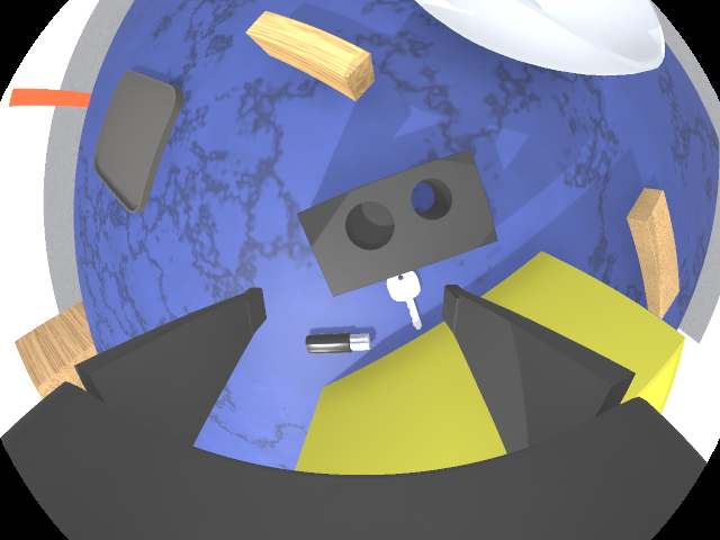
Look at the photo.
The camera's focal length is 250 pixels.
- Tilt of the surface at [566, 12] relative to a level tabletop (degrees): 53
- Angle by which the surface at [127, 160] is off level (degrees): 0
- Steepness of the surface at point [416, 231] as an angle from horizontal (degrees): 0
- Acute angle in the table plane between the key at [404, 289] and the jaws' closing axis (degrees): 70
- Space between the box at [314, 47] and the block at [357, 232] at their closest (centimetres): 6.1
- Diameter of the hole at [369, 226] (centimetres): 2.4
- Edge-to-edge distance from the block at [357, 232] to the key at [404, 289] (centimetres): 1.3
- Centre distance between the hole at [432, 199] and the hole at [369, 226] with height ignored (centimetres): 3.3
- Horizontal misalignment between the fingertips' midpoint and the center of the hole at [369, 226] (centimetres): 4.0
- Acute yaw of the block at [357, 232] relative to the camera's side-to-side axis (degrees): 22
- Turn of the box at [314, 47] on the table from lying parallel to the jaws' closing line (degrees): 39
